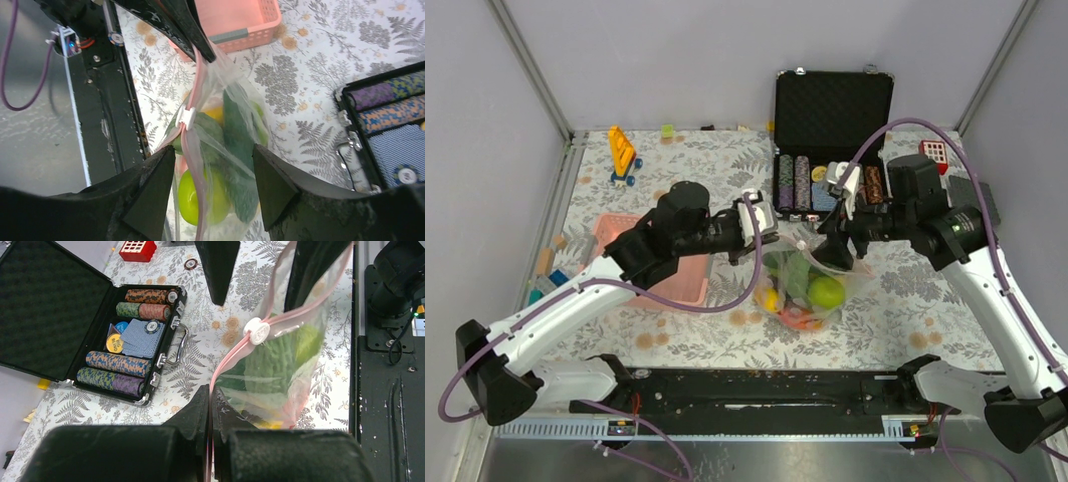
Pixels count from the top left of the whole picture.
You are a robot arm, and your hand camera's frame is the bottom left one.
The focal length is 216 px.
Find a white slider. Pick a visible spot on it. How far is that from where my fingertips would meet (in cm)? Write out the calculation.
Where the fingertips would meet: pixel (210, 390), depth ~ 14.9 cm
White slider: pixel (259, 333), depth ~ 13.5 cm
Forward = object depth - fingertip depth = 13.5 - 14.9 = -1.4 cm
Right of the fingertips ~ 3.1 cm
Down from the fingertips ~ -3.8 cm
Total distance = sqrt(forward**2 + right**2 + down**2) = sqrt((-1.4)**2 + 3.1**2 + (-3.8)**2) = 5.1 cm
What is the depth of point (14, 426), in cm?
52.9
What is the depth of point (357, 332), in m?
0.416
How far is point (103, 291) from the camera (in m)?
0.581
